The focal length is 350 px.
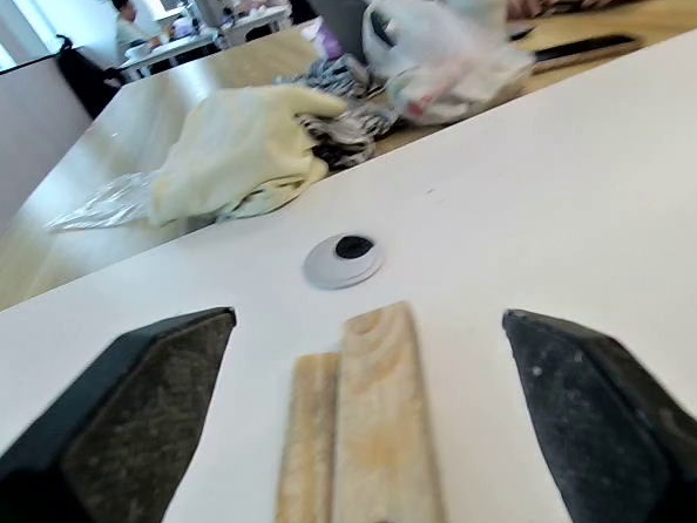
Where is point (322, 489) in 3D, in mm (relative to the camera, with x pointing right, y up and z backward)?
(-10, -83, -124)

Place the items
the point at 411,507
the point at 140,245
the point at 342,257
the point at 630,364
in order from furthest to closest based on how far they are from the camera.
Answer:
the point at 140,245 > the point at 342,257 > the point at 411,507 > the point at 630,364

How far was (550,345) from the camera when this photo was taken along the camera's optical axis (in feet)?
0.24

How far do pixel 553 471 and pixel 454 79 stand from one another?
1.398 feet

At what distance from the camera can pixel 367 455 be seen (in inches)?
4.89

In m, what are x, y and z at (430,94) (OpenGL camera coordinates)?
(0.091, 0.185, -0.405)

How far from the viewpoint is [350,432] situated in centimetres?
13.2

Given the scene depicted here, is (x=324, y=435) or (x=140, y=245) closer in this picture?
(x=324, y=435)

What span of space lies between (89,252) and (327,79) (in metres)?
0.35

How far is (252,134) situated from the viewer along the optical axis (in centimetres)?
33.2

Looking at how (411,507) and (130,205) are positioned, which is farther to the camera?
(130,205)

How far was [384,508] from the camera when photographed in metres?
0.11

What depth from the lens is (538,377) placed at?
77 mm

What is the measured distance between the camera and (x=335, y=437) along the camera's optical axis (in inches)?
5.49

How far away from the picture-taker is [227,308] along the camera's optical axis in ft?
0.31

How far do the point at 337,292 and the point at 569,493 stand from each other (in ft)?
0.55

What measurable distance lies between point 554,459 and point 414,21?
459 mm

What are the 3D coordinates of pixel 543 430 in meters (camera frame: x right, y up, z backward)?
(0.042, -0.036, -0.073)

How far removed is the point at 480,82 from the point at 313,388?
388mm

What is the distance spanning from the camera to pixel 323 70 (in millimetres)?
514

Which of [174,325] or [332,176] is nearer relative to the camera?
[174,325]

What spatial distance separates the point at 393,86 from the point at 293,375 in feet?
1.17

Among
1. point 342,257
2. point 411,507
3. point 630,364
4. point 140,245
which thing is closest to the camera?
point 630,364
